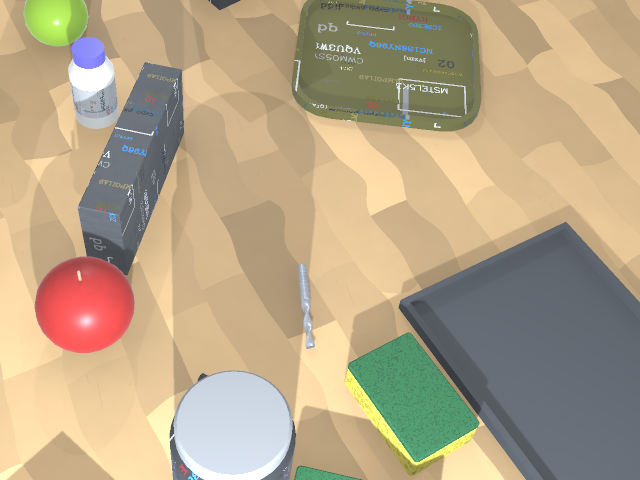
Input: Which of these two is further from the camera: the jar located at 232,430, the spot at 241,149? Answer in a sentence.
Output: Of the jar located at 232,430 and the spot at 241,149, the camera is farther from the spot at 241,149.
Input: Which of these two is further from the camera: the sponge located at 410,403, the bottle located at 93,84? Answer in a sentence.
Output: Of the sponge located at 410,403 and the bottle located at 93,84, the camera is farther from the bottle.
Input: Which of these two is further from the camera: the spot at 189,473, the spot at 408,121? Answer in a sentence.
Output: Of the spot at 189,473 and the spot at 408,121, the camera is farther from the spot at 408,121.
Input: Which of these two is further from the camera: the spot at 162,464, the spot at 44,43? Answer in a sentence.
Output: Of the spot at 162,464 and the spot at 44,43, the camera is farther from the spot at 44,43.
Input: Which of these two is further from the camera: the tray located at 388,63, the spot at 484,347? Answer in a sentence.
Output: Of the tray located at 388,63 and the spot at 484,347, the camera is farther from the tray located at 388,63.
